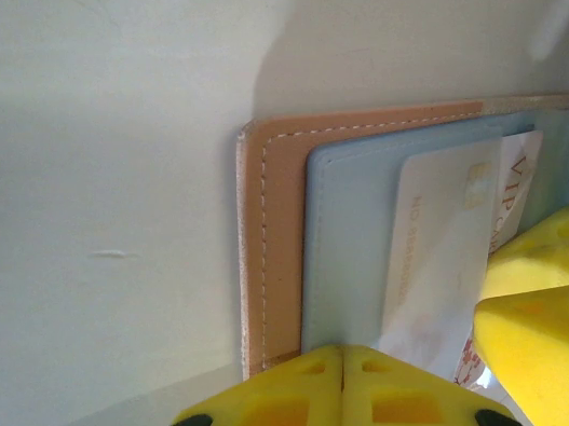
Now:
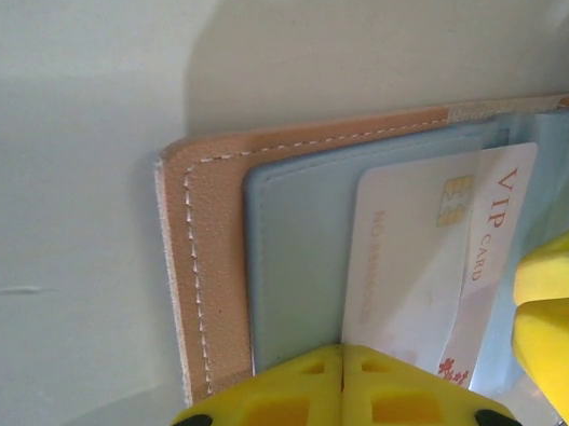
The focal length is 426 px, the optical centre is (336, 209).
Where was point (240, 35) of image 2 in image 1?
[311, 26]
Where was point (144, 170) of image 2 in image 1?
[225, 147]
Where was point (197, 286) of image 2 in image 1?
[262, 260]
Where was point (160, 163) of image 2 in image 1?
[242, 136]
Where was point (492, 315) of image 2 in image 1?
hidden
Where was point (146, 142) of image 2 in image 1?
[229, 121]
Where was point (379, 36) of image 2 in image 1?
[424, 32]
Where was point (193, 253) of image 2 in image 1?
[262, 227]
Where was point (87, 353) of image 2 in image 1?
[164, 321]
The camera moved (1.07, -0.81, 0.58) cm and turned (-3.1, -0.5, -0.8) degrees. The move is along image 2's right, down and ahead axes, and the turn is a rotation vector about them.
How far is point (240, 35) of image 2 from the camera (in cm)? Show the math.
Match in image 1: (311, 26)
Lens distortion: small
Corrected for the turn = (311, 26) rotated by (3.1, 0.5, 0.8) degrees = (317, -2)
Disparity in x = 317 - 240 = 77 px
Pixels from centre = 317 - 336 = -19 px
Depth = (focal length · move right - pixels from centre · move ahead) / disparity = (426 · 1.07 - (-19) · 0.58) / 77 = (455.82 - (-11.02)) / 77 = 466.84 / 77 = 6.1 cm
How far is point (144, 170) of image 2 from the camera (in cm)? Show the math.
Match in image 1: (225, 147)
Lens distortion: small
Corrected for the turn = (225, 147) rotated by (3.1, 0.5, 0.8) degrees = (229, 122)
Disparity in x = 229 - 144 = 85 px
Pixels from centre = 229 - 336 = -107 px
Depth = (focal length · move right - pixels from centre · move ahead) / disparity = (426 · 1.07 - (-107) · 0.58) / 85 = (455.82 - (-62.06)) / 85 = 517.88 / 85 = 6.1 cm
